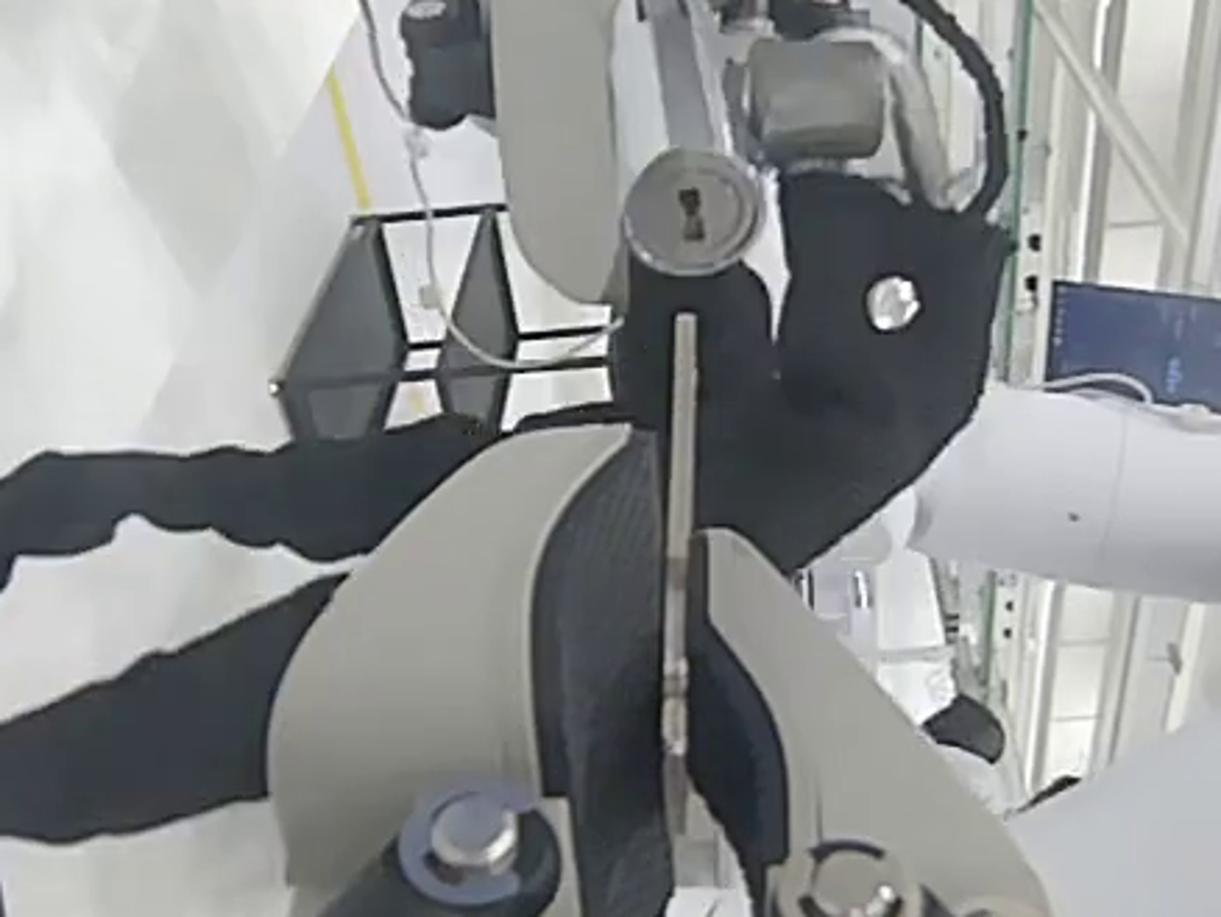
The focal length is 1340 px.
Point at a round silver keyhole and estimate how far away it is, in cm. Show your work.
Pixel: (684, 207)
Edge pixels: (670, 278), (713, 151)
Size in the image = sqrt((713 - 670)^2 + (278 - 151)^2) = 134 px
Physical size: about 1.6 cm
Distance = focal length * physical size / size in the image = 1340 * 1.6 / 134 = 16.0 cm
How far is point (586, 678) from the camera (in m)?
0.111
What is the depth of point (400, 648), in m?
0.106
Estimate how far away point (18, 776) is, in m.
0.238
